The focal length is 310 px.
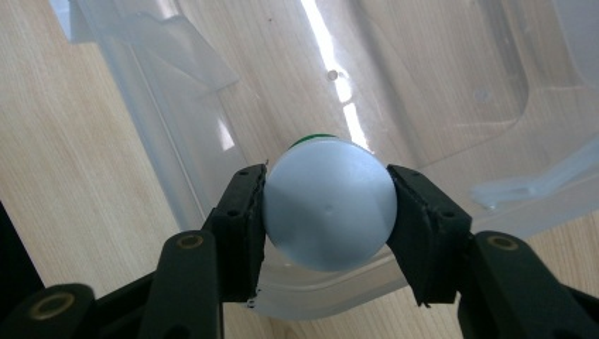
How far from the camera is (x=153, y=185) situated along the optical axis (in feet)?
0.624

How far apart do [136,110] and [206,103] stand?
4.4 cm

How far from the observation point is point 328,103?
186mm

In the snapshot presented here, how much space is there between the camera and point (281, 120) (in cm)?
18.7

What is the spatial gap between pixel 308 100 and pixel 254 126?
1.42 inches

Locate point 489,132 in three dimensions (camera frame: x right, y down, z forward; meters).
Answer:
(0.118, -0.023, 0.189)

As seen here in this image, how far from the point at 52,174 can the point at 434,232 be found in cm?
22.0

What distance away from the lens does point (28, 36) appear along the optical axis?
0.182 m

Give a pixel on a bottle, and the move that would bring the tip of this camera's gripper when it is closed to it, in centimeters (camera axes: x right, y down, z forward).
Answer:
(328,205), offset (-0.1, 0.4, -2.6)

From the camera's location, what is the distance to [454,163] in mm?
190

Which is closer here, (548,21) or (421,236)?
(421,236)

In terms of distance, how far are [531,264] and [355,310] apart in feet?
0.505

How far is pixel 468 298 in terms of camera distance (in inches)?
2.71

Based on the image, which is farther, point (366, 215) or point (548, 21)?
point (548, 21)

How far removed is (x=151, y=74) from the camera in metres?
0.184

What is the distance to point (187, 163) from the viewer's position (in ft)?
0.620

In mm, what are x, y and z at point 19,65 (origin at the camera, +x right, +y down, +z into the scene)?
(-169, -62, 184)
